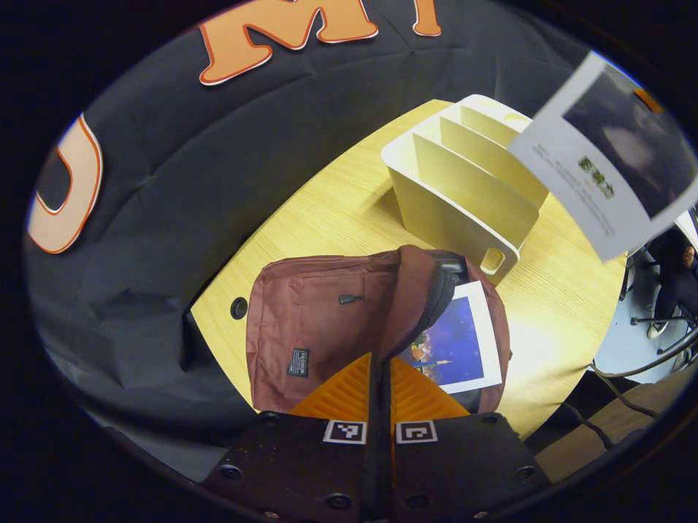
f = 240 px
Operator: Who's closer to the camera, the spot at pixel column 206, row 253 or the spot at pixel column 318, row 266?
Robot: spot at pixel column 318, row 266
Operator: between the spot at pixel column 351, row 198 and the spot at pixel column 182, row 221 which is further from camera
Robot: spot at pixel column 351, row 198
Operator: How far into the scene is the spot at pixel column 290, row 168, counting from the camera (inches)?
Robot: 17
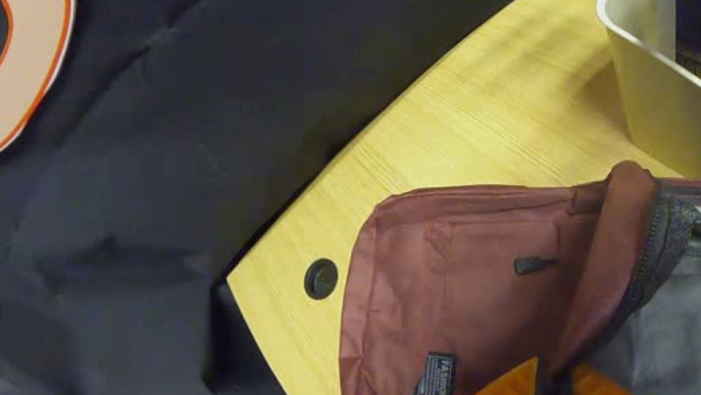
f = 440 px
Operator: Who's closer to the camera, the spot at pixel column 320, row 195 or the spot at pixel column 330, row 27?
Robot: spot at pixel column 330, row 27
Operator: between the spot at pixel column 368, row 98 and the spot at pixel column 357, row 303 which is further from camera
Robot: spot at pixel column 368, row 98
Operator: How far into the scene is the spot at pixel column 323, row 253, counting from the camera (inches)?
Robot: 20
